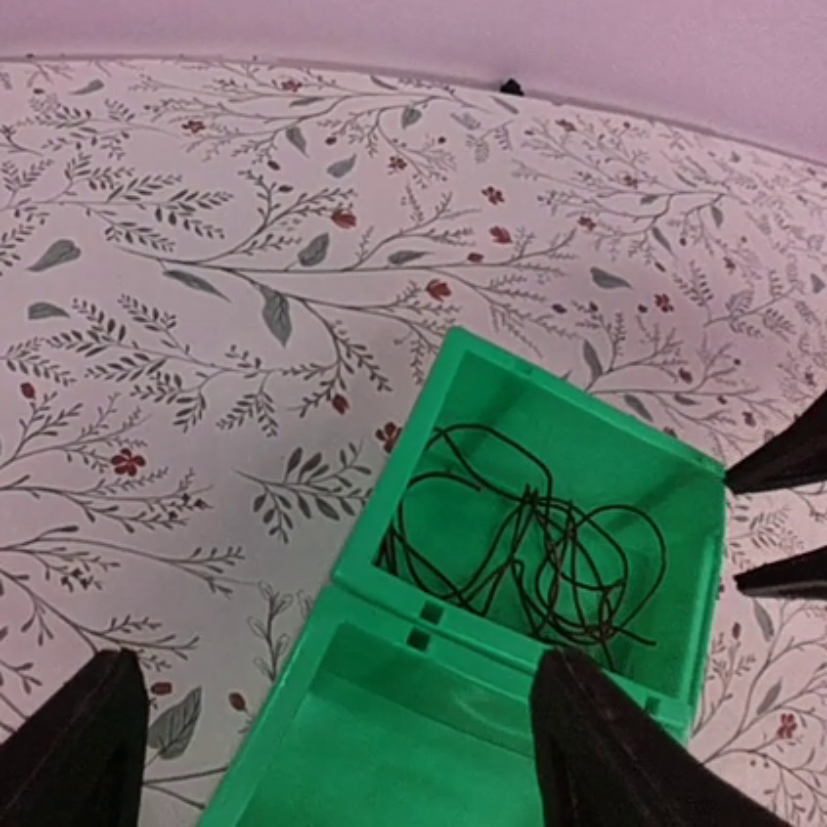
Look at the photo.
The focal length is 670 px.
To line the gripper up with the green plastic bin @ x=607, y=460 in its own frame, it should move 118 mm to the right and 76 mm down.
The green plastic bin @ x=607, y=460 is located 217 mm from the end effector's fingertips.
